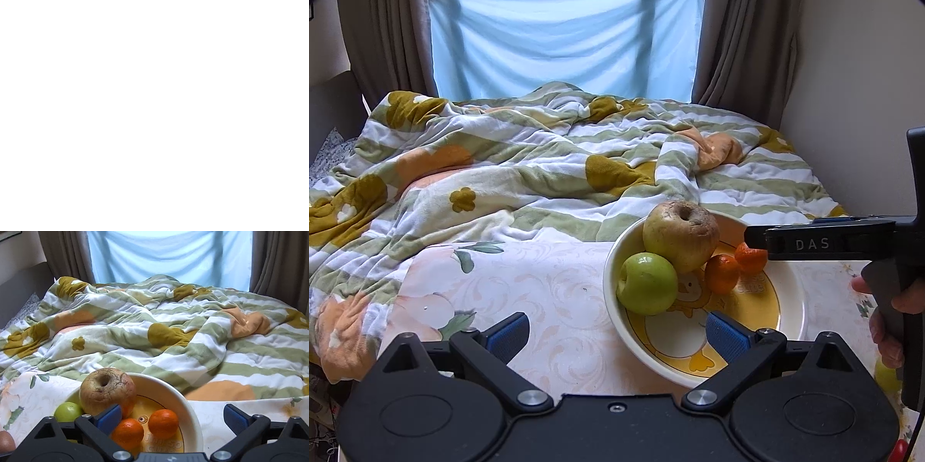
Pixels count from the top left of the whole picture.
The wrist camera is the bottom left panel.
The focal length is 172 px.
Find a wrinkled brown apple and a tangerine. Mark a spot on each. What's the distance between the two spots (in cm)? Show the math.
Wrinkled brown apple: pixel (107, 393), depth: about 17.4 cm
Tangerine: pixel (163, 423), depth: about 17.8 cm
Gap in the image plane: about 6.9 cm
Depth gap = 17.8 - 17.4 = 0.4 cm
Total distance = sqrt(gap in the image plane^2 + depth gap^2) = sqrt(6.9^2 + 0.4^2) = 6.9 cm
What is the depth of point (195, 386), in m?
0.456
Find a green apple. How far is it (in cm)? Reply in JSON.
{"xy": [68, 411], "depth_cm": 17.0}
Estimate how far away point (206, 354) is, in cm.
49.2
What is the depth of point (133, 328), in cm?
63.0
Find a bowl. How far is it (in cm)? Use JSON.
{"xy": [195, 419], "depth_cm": 17.9}
